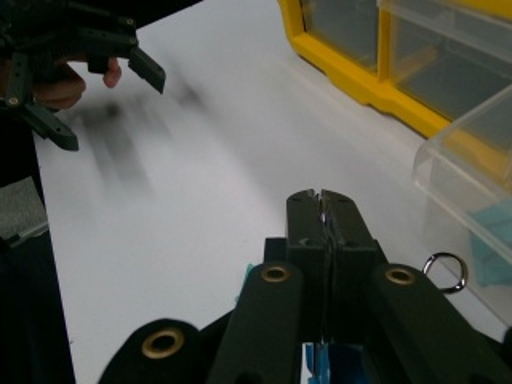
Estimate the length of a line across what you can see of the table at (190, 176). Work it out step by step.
True size ≈ 29.5 cm
Edge pixels: (49, 227), (374, 112)
Size in the image = √((374 − 49)² + (227 − 112)²) = 345 px
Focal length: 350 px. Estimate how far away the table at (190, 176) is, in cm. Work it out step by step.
Depth = focal length × true size / size in the image = 350 × 29.5 / 345 = 29.9 cm
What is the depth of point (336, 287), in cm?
7.8
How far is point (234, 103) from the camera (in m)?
0.35
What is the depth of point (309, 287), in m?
0.08
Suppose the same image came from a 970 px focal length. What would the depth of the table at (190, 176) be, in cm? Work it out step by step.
Depth = focal length × true size / size in the image = 970 × 29.5 / 345 = 82.9 cm
